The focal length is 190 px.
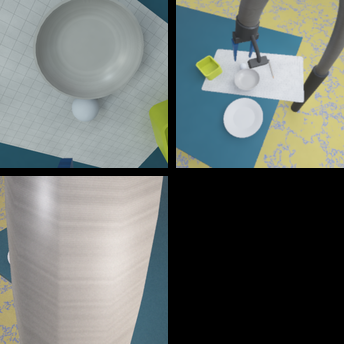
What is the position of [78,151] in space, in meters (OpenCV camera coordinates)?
(-0.009, 0.131, 0.378)

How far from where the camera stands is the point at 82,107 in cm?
27.8

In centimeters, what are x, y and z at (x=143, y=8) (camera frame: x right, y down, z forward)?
(8.1, -10.4, 25.0)

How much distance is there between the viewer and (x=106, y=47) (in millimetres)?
270

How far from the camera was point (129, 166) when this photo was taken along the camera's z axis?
42.3cm

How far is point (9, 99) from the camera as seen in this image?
0.303 m

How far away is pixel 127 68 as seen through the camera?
272mm

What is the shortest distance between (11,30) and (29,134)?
7.00 inches

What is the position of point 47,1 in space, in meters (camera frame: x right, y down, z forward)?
(-0.044, -0.101, 0.237)

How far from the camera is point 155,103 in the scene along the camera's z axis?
1.109ft

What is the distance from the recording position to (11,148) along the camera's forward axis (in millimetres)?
354

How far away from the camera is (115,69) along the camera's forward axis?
281 mm

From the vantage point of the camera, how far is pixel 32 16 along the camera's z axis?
0.245m
